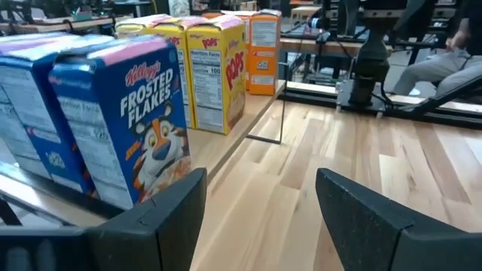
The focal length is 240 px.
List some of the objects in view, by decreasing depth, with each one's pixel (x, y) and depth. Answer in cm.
1. wooden shelf: [49, 25]; 266.4 cm
2. orange cereal box: [265, 23]; 35.5 cm
3. yellow cereal box: [131, 27]; 27.1 cm
4. yellow cereal box: [174, 31]; 25.5 cm
5. yellow cereal box: [217, 47]; 24.9 cm
6. blue cereal box: [15, 137]; 19.1 cm
7. blue cereal box: [122, 104]; 14.8 cm
8. blue cereal box: [24, 80]; 14.8 cm

